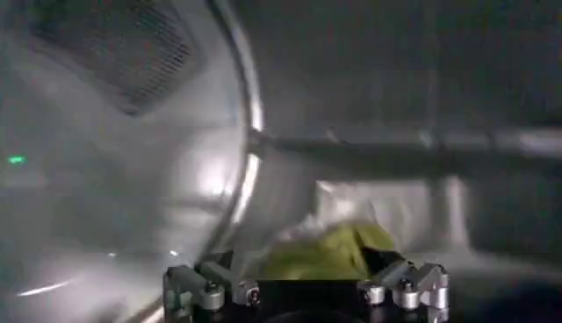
The range from the camera to the surface at (306,133) is 251 mm.
The range from the camera to the surface at (455,98) is 246 mm.
The range from the camera to the surface at (435,134) is 250 mm.
The range from the camera to the surface at (221,242) is 259 mm.
